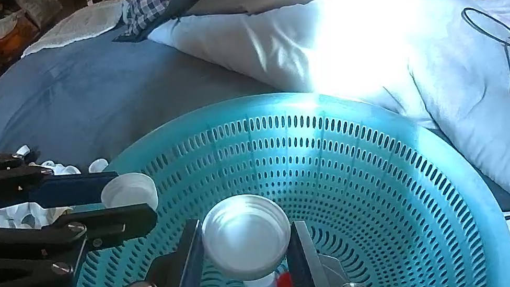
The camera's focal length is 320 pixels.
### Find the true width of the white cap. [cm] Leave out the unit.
3.3

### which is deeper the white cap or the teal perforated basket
teal perforated basket

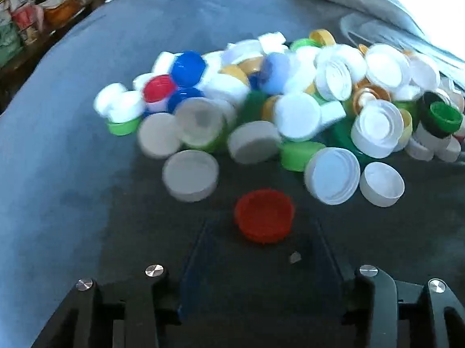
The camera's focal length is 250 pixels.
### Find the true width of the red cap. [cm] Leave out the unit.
3.1

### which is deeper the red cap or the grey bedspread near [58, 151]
grey bedspread

